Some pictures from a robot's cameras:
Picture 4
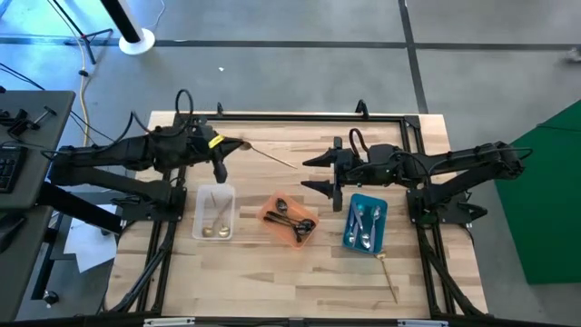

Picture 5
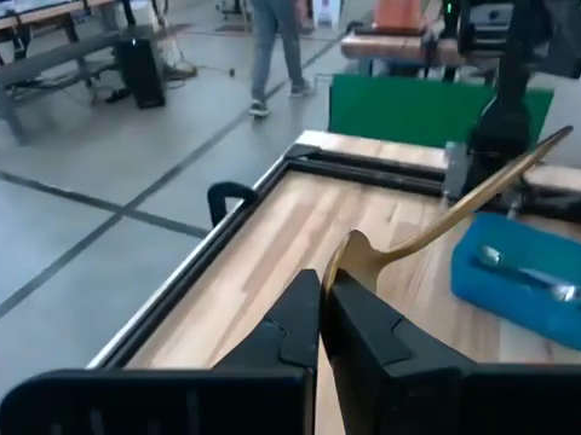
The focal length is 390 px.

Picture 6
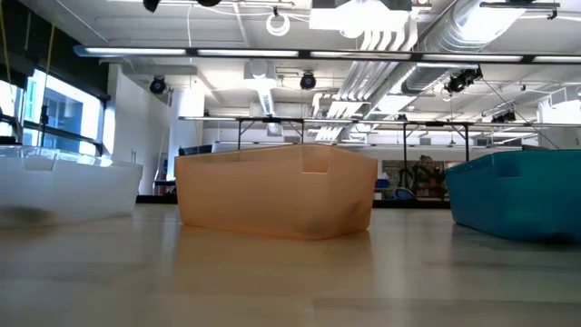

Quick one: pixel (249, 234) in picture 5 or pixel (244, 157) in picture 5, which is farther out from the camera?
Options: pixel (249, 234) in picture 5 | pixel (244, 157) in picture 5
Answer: pixel (244, 157) in picture 5
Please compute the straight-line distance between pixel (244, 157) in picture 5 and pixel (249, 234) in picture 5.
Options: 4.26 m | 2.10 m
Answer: 2.10 m
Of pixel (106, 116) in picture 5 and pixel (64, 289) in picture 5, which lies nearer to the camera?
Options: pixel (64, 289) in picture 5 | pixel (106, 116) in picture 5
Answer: pixel (64, 289) in picture 5
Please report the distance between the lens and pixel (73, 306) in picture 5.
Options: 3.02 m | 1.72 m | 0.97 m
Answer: 1.72 m
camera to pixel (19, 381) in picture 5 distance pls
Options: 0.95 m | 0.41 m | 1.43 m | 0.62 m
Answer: 1.43 m
